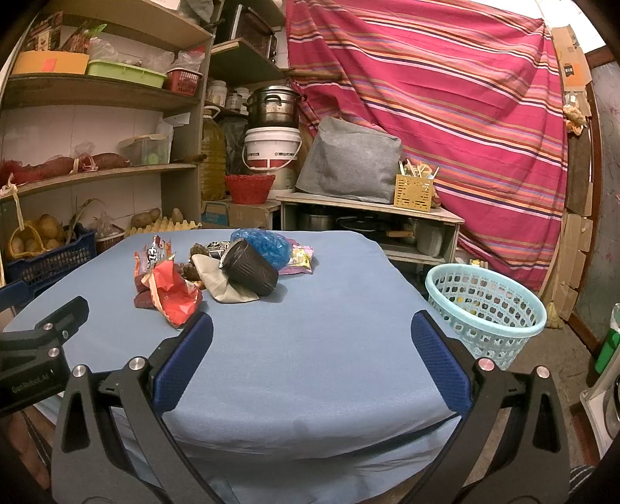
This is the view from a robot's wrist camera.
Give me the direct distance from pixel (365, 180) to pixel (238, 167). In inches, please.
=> Around 27.6 in
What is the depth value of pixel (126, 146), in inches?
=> Around 25.9 in
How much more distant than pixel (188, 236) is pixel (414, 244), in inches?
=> Around 17.8 in
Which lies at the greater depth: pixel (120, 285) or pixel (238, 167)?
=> Pixel (238, 167)
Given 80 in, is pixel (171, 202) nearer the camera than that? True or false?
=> True
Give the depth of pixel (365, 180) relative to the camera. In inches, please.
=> Around 37.9 in
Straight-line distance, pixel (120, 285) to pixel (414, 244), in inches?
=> Around 43.7 in
